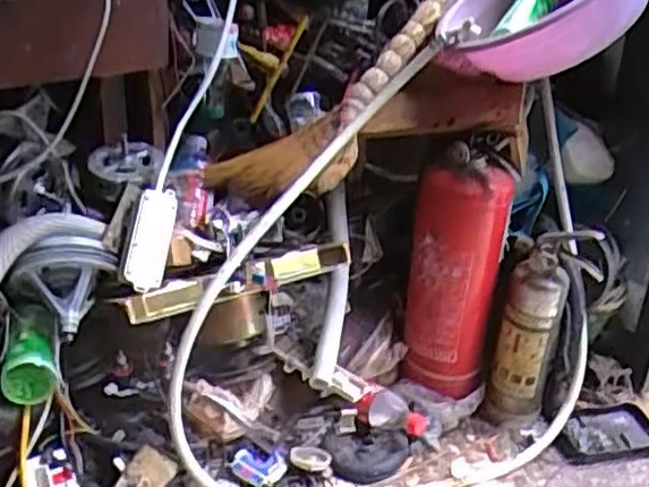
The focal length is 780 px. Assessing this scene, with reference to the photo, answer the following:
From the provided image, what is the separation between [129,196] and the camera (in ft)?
3.705

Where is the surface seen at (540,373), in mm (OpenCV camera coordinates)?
(359, 215, 1298)

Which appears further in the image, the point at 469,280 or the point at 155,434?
the point at 469,280

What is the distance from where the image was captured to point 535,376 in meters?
1.295

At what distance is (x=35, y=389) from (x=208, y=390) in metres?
0.249

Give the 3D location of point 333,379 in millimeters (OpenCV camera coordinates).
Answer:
(14, 209, 1199)

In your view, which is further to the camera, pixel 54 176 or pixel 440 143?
pixel 440 143

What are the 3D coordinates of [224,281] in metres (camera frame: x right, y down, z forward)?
(-0.140, 0.053, 1.105)

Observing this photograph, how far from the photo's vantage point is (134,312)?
1061 mm

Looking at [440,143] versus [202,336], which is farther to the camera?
[440,143]

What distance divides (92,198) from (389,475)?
2.048 feet

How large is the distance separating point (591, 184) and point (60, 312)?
0.918m

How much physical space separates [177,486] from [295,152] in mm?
544

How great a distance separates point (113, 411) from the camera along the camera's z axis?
3.759 feet

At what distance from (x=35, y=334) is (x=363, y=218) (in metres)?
0.560

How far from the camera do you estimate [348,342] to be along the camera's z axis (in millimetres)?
1279

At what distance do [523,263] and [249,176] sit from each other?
464 mm

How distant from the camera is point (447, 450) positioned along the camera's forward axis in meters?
1.273

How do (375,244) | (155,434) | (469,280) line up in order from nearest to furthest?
1. (155,434)
2. (469,280)
3. (375,244)

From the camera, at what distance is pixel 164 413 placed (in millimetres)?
1131

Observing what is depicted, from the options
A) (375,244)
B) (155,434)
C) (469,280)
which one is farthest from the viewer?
(375,244)

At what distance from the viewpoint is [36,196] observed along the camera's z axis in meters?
1.128

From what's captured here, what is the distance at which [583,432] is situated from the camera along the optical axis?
1298 mm
